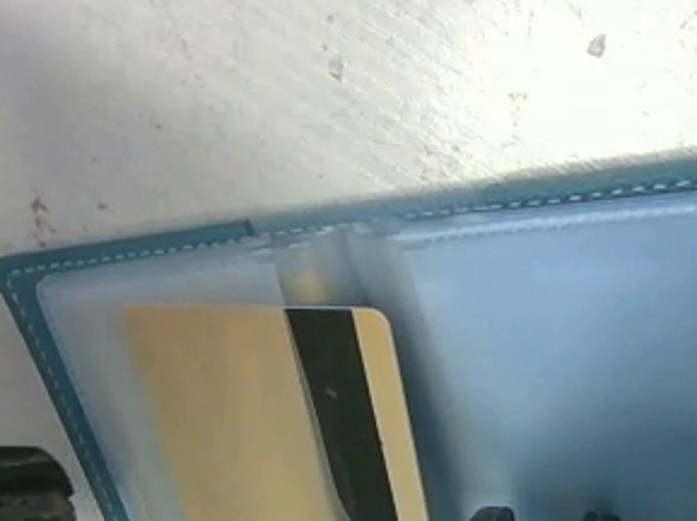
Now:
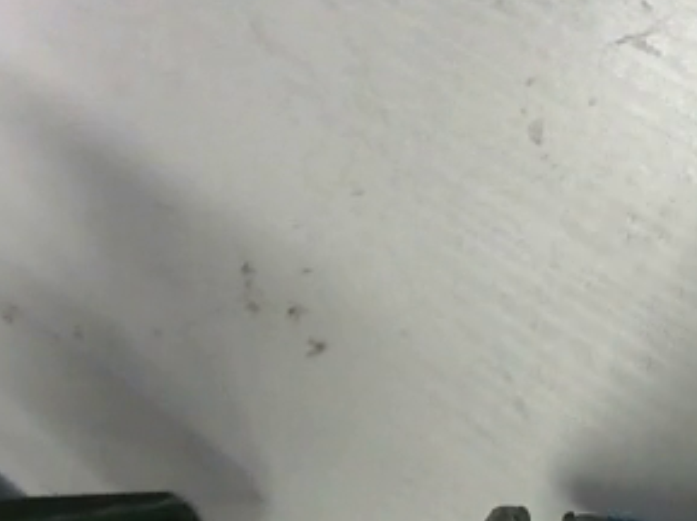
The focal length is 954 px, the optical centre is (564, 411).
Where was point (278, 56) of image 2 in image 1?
out of view
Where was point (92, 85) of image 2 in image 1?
out of view
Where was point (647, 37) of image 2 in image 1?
out of view
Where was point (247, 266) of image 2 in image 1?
[38, 202]
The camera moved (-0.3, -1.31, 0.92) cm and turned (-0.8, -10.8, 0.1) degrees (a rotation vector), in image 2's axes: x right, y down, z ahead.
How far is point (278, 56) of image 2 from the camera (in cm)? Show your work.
Same point in image 1: out of view, so can't triangulate
Estimated depth ≈ 14.7 cm
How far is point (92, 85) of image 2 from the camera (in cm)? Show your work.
Same point in image 1: out of view, so can't triangulate
Estimated depth ≈ 17.2 cm
